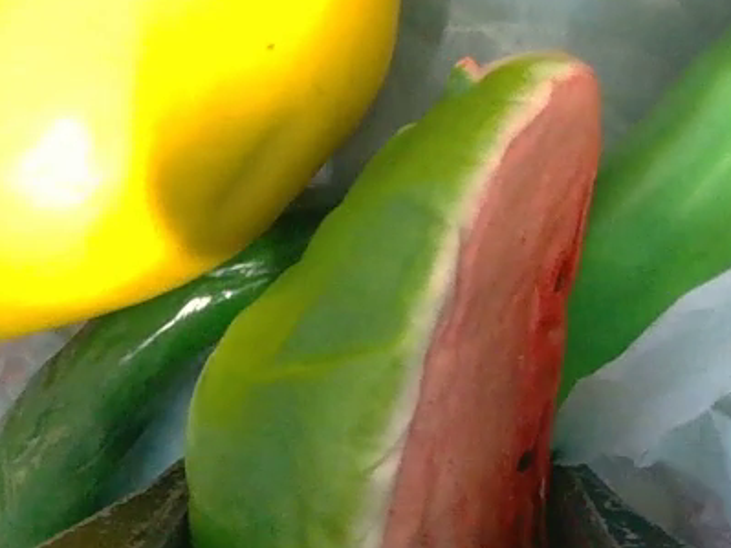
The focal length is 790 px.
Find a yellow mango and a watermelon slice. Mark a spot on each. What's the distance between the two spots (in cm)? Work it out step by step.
Yellow mango: pixel (136, 116), depth ≈ 10.0 cm
Watermelon slice: pixel (392, 427), depth ≈ 7.8 cm
Offset in the image plane ≈ 5.1 cm
Depth offset = 10.0 - 7.8 = 2.2 cm
Straight-line distance = sqrt(offset in the image plane^2 + depth offset^2) = sqrt(5.1^2 + 2.2^2) = 5.6 cm
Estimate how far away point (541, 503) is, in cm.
10.7
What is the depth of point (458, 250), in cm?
8.0
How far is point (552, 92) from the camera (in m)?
0.089
